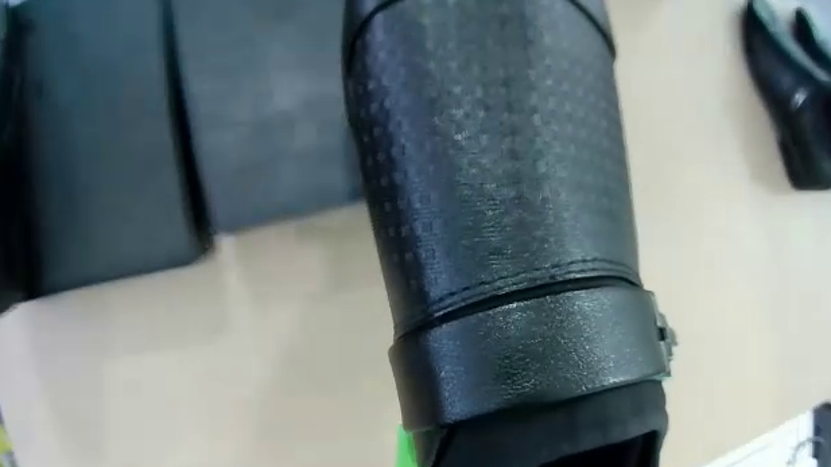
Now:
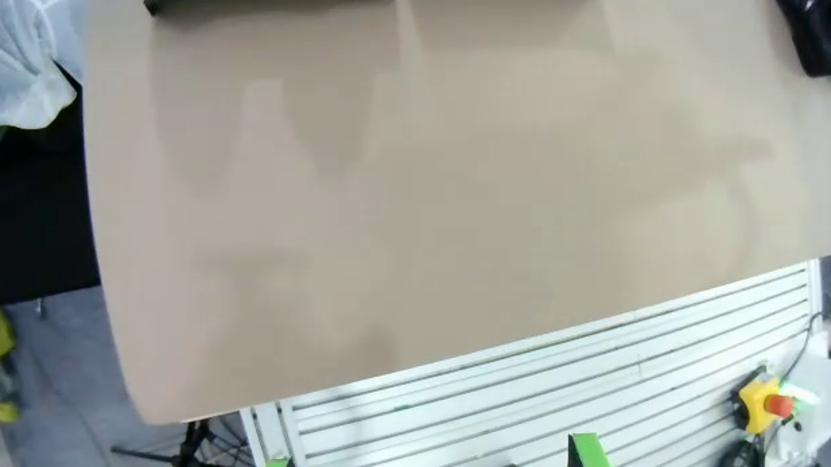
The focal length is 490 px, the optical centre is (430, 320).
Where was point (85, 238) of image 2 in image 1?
hidden
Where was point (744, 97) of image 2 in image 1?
[694, 258]
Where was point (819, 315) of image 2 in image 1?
[808, 443]
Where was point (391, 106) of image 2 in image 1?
[223, 376]
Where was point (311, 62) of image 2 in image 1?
[146, 332]
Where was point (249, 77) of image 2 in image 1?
[98, 349]
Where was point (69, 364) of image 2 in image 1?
hidden
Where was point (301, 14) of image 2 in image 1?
[131, 276]
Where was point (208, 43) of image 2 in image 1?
[62, 313]
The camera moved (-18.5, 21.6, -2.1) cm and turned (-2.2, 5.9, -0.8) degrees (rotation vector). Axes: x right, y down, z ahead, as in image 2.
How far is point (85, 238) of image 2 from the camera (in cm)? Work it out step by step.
Same point in image 1: hidden, so can't triangulate
Estimated depth ≈ 76.3 cm
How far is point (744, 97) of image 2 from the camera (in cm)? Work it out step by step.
Same point in image 1: (694, 258)
Lens distortion: too large to triangulate
Estimated depth ≈ 50.8 cm
